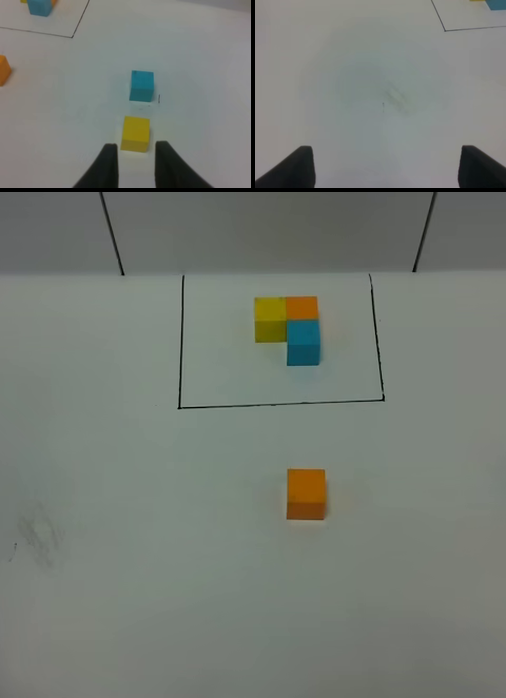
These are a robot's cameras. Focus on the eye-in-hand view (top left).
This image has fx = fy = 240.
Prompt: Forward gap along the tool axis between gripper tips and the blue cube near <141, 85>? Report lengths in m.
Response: 0.287 metres

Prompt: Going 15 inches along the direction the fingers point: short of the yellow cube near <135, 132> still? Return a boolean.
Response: False

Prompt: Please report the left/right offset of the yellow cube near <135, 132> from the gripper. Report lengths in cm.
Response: Right 1.3 centimetres

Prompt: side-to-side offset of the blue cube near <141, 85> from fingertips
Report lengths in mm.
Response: Right 26 millimetres

